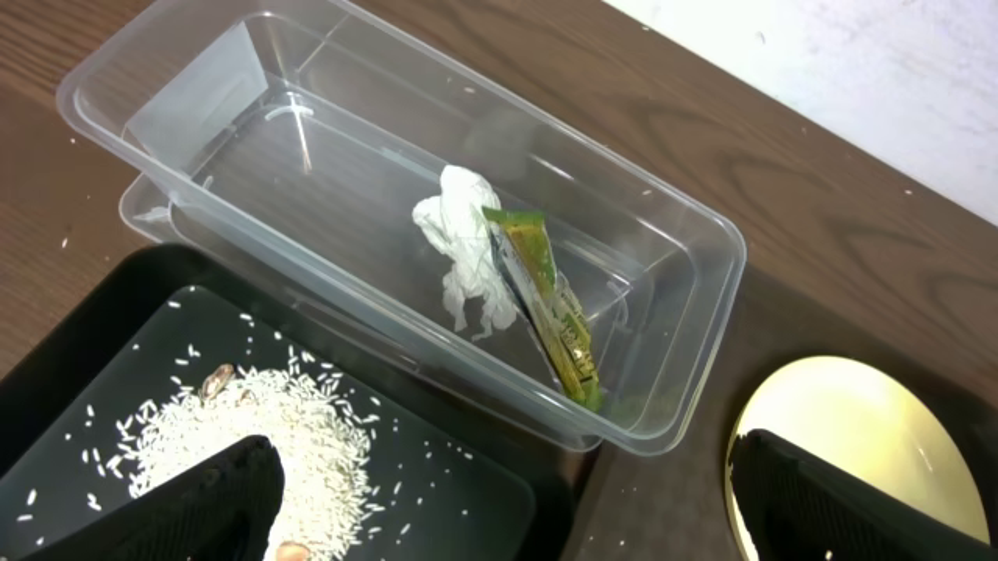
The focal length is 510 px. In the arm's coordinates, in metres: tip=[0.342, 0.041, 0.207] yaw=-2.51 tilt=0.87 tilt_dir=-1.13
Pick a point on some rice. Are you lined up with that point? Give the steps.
Rice: pixel (250, 421)
Where the gripper would land, going straight down: (413, 478)
Error right in the image: about -0.092 m
Error up in the image: about 0.028 m
Image right, in the arm's axes = (cos(yaw), sin(yaw)) = (cos(-2.51), sin(-2.51)) = (-0.807, -0.590)
Image up, in the arm's axes = (-sin(yaw), cos(yaw)) = (0.590, -0.807)
Move = error right * image right + error up * image up = -0.092 * (-0.807, -0.590) + 0.028 * (0.590, -0.807) = (0.091, 0.032) m
Target = tip + move = (0.342, 0.041) + (0.091, 0.032) = (0.433, 0.073) m
Distance to move = sqrt(0.091^2 + 0.032^2) = 0.096 m
Lined up (within 0.02 m)? 0.096 >= 0.02, so no
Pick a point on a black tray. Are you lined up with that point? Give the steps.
Black tray: pixel (452, 499)
Where the gripper would land, going straight down: (413, 478)
Error right in the image: about 0.023 m
Error up in the image: about -0.011 m
Image right, in the arm's axes = (cos(yaw), sin(yaw)) = (cos(-2.51), sin(-2.51)) = (-0.807, -0.590)
Image up, in the arm's axes = (-sin(yaw), cos(yaw)) = (0.590, -0.807)
Move = error right * image right + error up * image up = 0.023 * (-0.807, -0.590) + (-0.011) * (0.590, -0.807) = (-0.025, -0.005) m
Target = tip + move = (0.342, 0.041) + (-0.025, -0.005) = (0.317, 0.036) m
Distance to move = sqrt((-0.025)^2 + (-0.005)^2) = 0.025 m
Lined up (within 0.02 m)? 0.025 >= 0.02, so no
